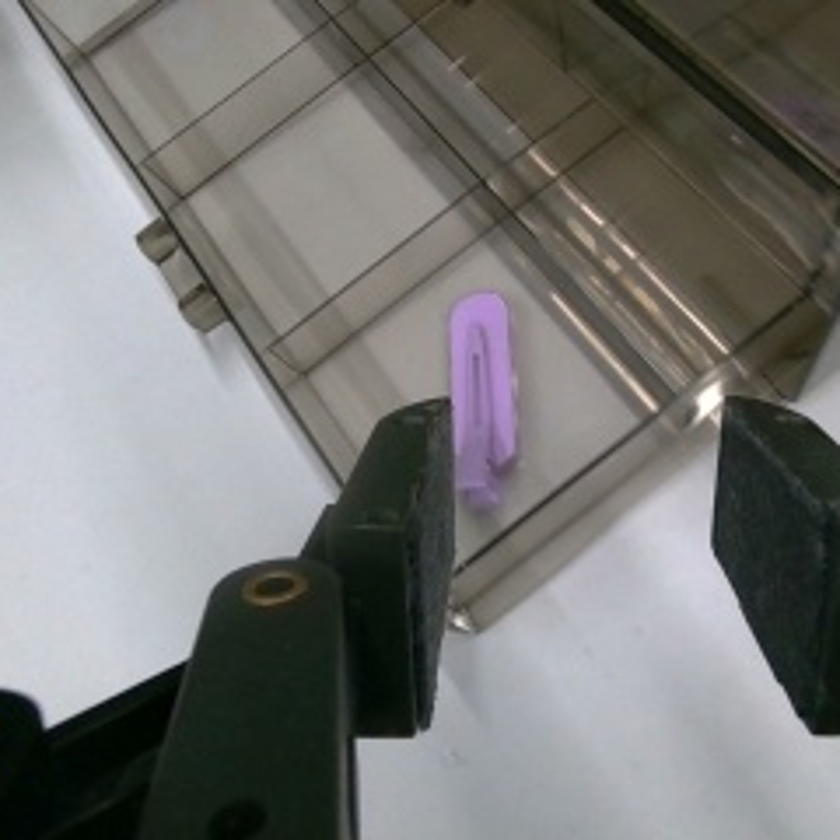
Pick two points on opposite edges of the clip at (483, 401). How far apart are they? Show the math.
Real span ≈ 5.3 cm
Edges: (477, 292), (489, 508)
Span in pixels = sqrt((489 - 477)^2 + (508 - 292)^2) = 216 px
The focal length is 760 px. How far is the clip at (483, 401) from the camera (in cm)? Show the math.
Distance from the camera = focal length * real span / span in pixels = 760 * 5.3 / 216 = 18.6 cm
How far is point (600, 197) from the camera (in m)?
0.193
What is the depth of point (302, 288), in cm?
20.0
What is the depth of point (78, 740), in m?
0.060
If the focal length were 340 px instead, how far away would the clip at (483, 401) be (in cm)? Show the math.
Distance from the camera = focal length * real span / span in pixels = 340 * 5.3 / 216 = 8.3 cm
